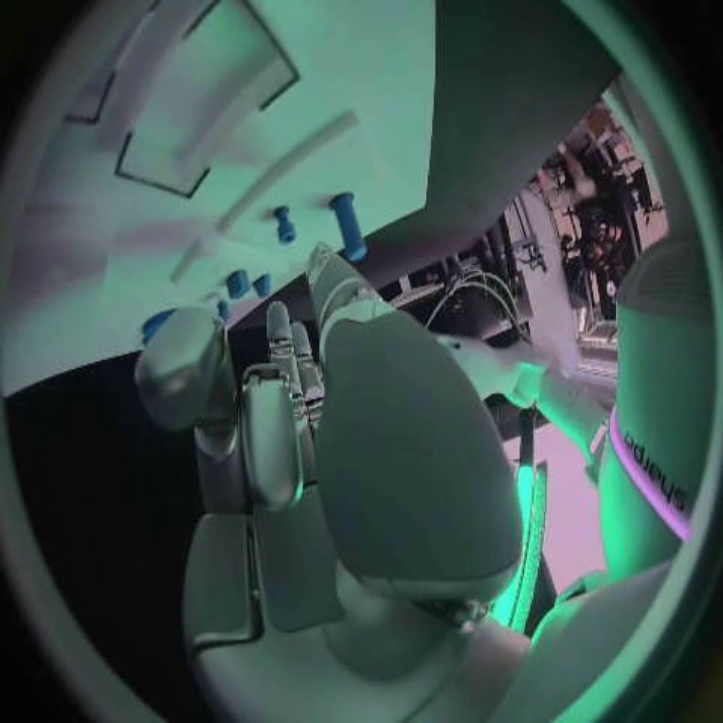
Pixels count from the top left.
The distance from the camera to the surface at 500,173 is 18 cm.
The surface at 306,195 sits 12 cm from the camera.
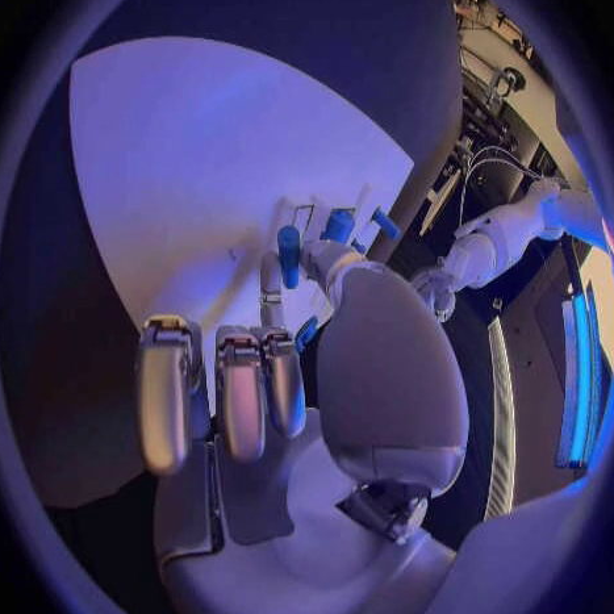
The distance from the camera to the surface at 241,299 is 15 cm.
The surface at 174,272 sits 9 cm from the camera.
